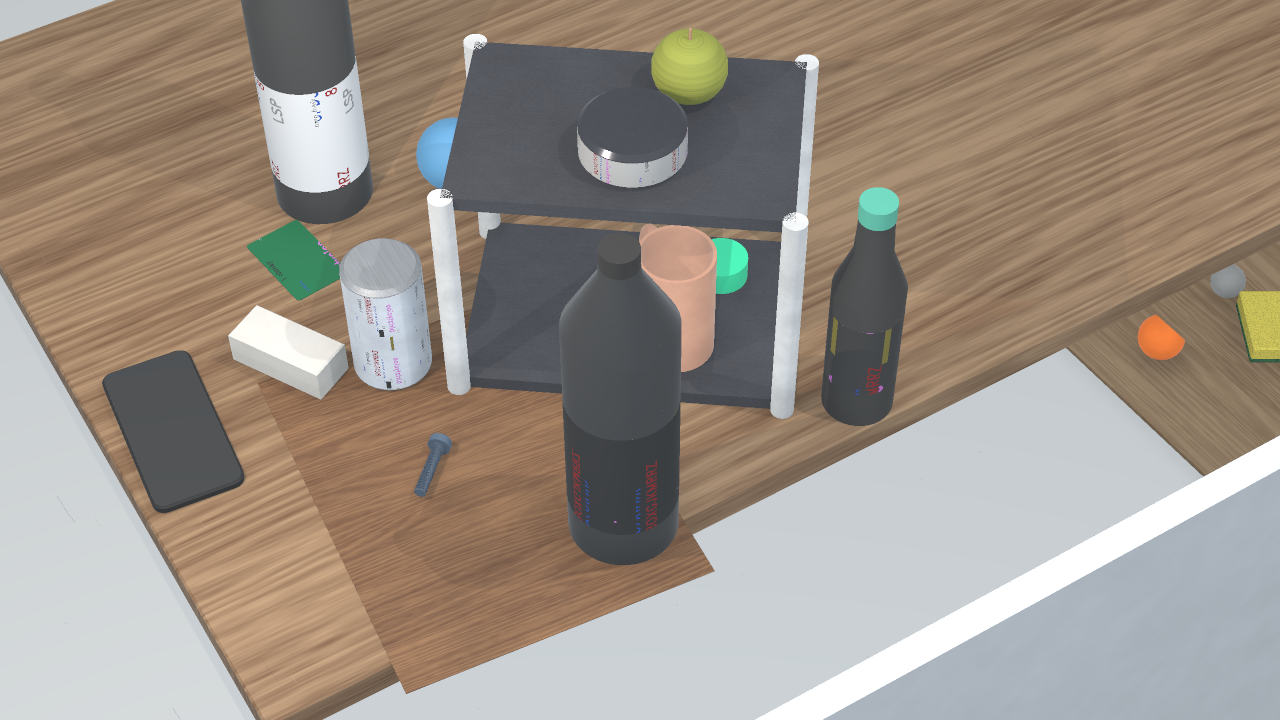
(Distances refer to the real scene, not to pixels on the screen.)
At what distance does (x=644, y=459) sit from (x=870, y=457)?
1222mm

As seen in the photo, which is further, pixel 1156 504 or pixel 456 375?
pixel 456 375

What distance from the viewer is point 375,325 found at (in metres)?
1.74

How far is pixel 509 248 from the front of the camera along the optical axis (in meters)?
1.90

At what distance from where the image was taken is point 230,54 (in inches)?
82.24

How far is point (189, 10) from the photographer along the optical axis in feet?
7.00

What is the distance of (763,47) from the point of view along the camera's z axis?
2093mm

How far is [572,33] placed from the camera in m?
2.11

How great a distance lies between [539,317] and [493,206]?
217 mm

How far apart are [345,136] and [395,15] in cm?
29.3

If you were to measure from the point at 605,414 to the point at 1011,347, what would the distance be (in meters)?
0.45

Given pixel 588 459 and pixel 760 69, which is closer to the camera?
pixel 588 459

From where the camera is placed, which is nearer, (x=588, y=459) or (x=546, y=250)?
(x=588, y=459)

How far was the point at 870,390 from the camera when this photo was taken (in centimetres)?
174.6

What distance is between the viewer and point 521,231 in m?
1.91

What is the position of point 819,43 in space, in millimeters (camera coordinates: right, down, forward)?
(175, -308, 2097)

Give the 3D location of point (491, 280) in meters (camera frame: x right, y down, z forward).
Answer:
(-0.129, -0.069, 1.871)
